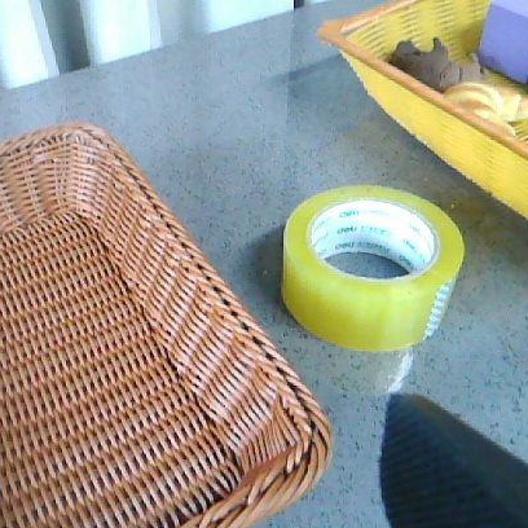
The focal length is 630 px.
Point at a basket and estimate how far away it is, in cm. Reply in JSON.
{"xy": [14, 278], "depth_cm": 45.3}
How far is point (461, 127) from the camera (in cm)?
47.4
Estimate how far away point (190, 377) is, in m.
0.380
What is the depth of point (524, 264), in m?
0.445
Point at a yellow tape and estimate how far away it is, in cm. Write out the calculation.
Location: (353, 311)
Edges: (283, 246), (450, 288)
Size in pixels = sqrt((450 - 283)^2 + (288 - 246)^2) = 172 px
Real size: about 10.4 cm
Distance = focal length * real size / size in pixels = 630 * 10.4 / 172 = 38.1 cm
